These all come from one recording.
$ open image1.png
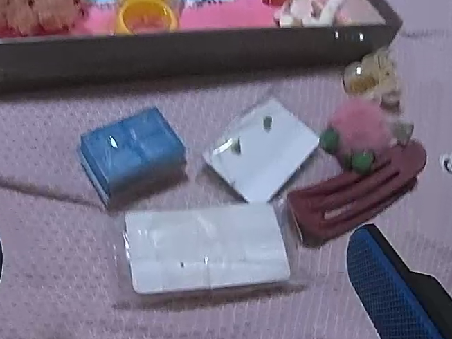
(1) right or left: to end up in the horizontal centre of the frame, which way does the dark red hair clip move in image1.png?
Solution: left
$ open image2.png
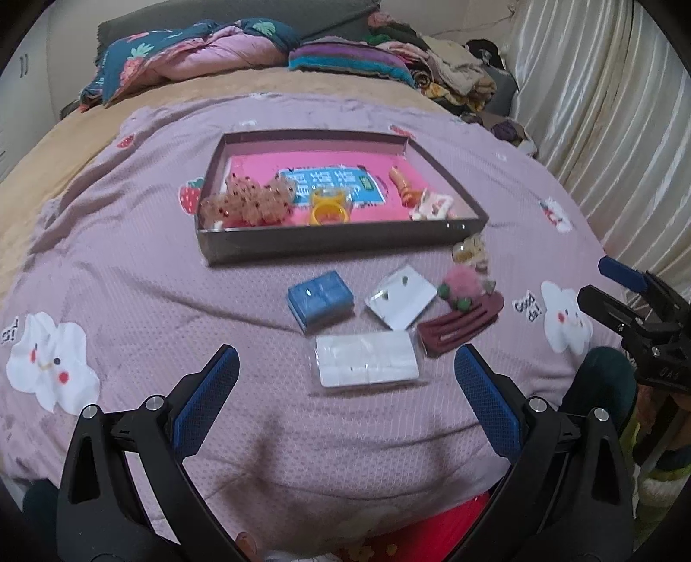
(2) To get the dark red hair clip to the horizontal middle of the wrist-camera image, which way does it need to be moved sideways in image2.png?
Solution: left
